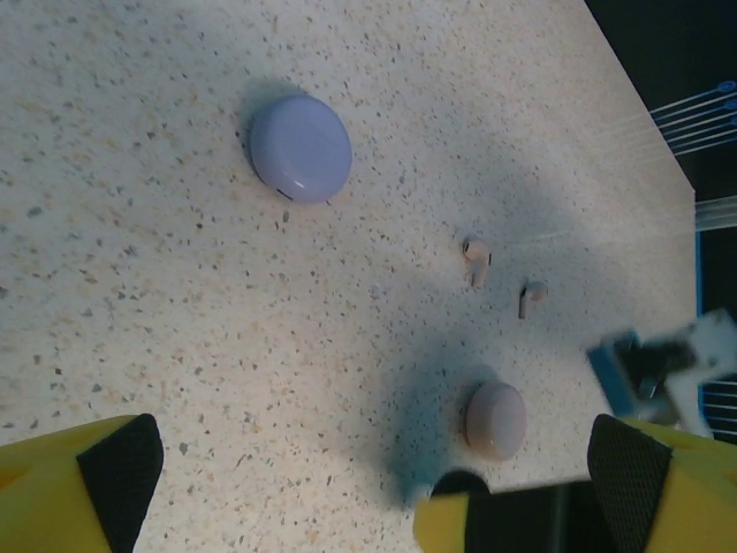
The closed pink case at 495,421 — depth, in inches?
~10.6 in
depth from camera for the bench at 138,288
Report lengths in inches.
~6.4 in
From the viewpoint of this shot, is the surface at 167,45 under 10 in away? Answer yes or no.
Yes
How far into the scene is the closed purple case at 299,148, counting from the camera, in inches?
~7.5 in
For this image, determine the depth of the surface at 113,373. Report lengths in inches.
~6.1 in
